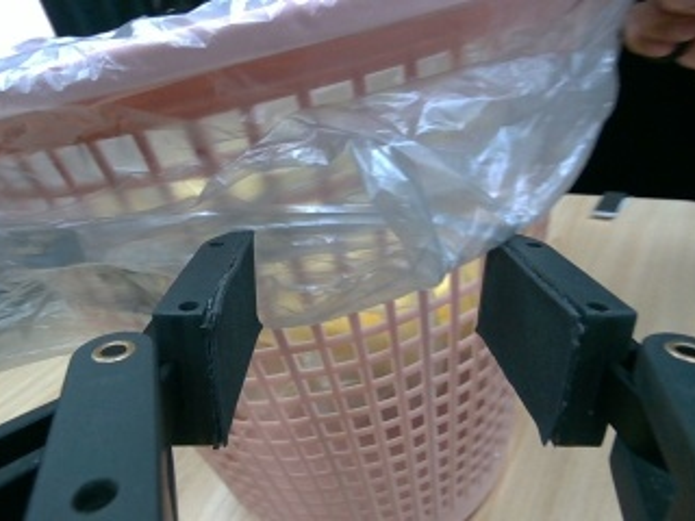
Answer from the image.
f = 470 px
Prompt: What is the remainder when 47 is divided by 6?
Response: The remainder when 47 is divided by 6 is 5.

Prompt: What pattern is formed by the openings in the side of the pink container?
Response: A grid of small, roughly square holes.

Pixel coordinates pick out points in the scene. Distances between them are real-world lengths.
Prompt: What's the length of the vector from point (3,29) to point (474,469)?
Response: 217.3 centimeters

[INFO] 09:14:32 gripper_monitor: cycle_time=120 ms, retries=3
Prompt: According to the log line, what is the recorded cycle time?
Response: The recorded cycle time is 120 ms.

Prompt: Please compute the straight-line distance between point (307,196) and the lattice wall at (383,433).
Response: 12.1 centimeters

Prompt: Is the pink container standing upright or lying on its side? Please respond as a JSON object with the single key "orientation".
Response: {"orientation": "upright"}

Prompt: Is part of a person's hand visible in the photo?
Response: Yes, at the upper right.

